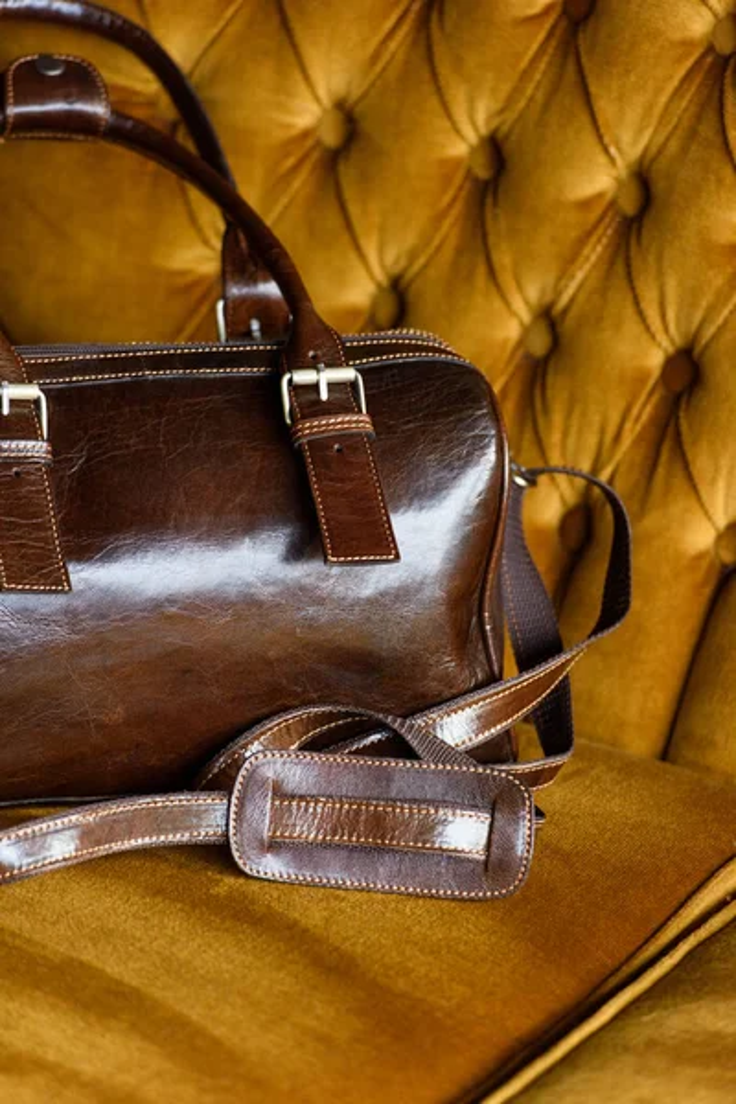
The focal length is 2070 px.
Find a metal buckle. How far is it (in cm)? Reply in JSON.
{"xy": [321, 385], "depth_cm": 106.8}
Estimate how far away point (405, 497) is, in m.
1.082
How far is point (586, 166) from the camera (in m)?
1.252
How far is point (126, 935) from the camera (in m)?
0.955
